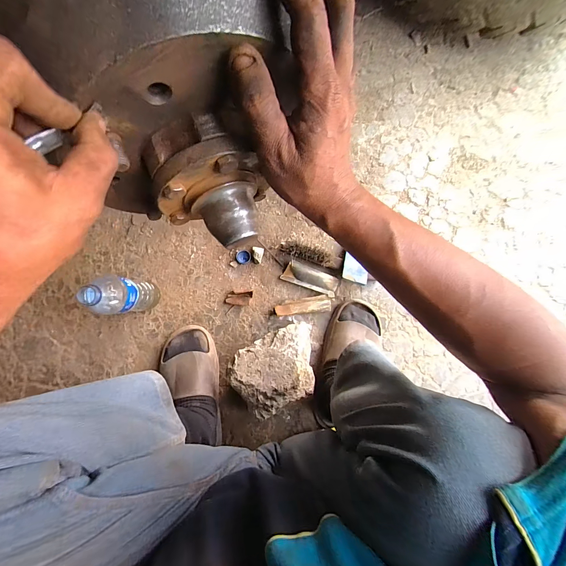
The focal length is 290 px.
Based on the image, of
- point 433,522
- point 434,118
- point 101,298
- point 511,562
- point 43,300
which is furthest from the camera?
point 434,118

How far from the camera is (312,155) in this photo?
7.62 inches

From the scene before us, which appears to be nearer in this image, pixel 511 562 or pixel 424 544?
pixel 511 562

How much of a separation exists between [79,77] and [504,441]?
0.346 metres

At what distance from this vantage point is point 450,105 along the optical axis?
0.692 meters

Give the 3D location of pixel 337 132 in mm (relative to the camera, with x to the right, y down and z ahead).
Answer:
(38, -105, 198)

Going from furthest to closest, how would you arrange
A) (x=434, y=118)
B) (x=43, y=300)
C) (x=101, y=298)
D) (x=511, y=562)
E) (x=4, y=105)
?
(x=434, y=118)
(x=43, y=300)
(x=101, y=298)
(x=511, y=562)
(x=4, y=105)

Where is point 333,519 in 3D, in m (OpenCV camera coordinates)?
(0.044, 0.203, 0.245)

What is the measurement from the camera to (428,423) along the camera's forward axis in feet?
0.710

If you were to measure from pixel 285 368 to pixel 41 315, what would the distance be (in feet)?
1.780

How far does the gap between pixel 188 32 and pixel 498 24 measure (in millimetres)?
816

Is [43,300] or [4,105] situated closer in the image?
[4,105]

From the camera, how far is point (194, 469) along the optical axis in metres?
0.396

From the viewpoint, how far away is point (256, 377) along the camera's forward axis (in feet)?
1.820

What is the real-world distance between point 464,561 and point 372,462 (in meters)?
0.075

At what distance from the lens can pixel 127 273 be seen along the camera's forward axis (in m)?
0.647

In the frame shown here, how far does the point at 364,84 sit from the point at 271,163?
2.208ft

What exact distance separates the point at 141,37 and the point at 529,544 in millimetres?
338

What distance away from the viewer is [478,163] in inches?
26.99

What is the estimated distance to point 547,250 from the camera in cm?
69.2

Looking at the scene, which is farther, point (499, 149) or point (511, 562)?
point (499, 149)

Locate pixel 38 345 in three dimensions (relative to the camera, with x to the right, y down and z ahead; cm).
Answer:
(-53.0, 13.6, 62.0)

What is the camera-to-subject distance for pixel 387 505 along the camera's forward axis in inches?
7.79
